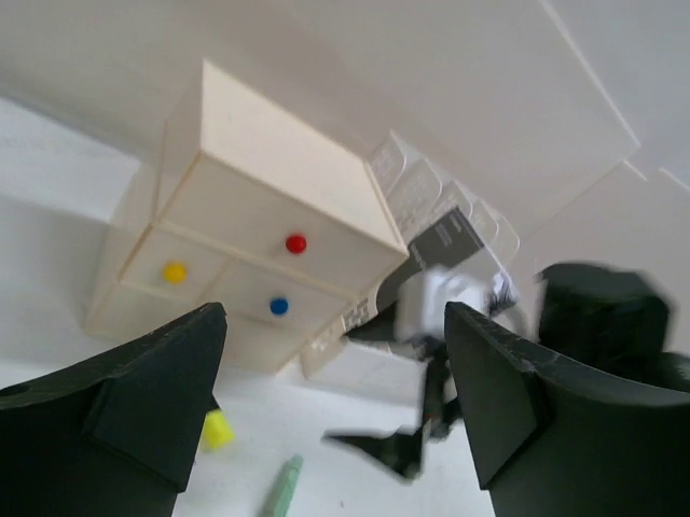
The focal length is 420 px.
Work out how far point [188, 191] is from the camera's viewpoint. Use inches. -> 12.6
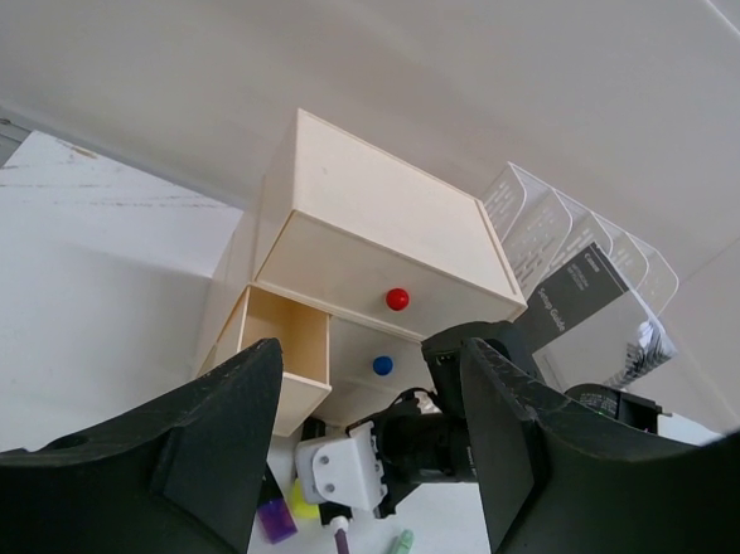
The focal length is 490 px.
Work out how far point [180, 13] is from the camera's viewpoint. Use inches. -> 22.8
